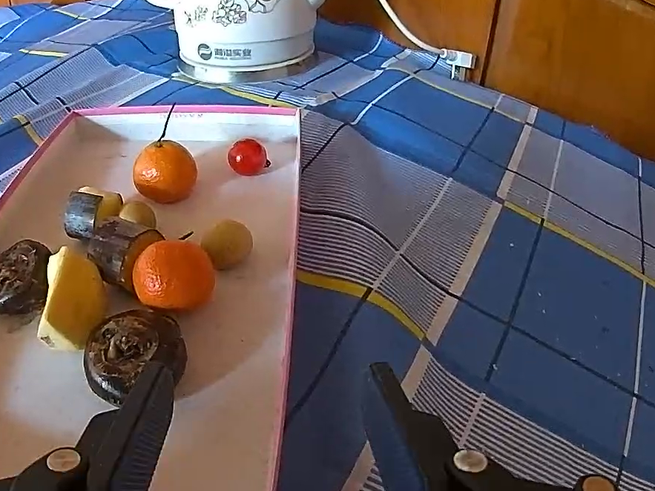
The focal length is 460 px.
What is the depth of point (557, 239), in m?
0.278
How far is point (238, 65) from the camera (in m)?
0.423
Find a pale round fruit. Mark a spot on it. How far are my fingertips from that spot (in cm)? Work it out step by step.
Where the fingertips would meet: pixel (270, 375), depth ≈ 12.9 cm
Pale round fruit: pixel (226, 242), depth ≈ 23.8 cm
Ahead = object depth − fingertip depth = 23.8 − 12.9 = 10.9 cm
Right of the fingertips ≈ -2.2 cm
Down from the fingertips ≈ -4.0 cm
Straight-line distance = √(ahead² + right² + down²) = √(10.9² + (-2.2)² + (-4.0)²) = 11.8 cm
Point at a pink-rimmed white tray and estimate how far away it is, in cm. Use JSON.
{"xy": [15, 400], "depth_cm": 18.8}
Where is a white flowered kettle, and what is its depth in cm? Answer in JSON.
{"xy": [245, 0], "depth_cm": 37.5}
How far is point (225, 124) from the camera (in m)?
0.335
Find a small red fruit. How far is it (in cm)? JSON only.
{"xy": [248, 157], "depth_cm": 29.9}
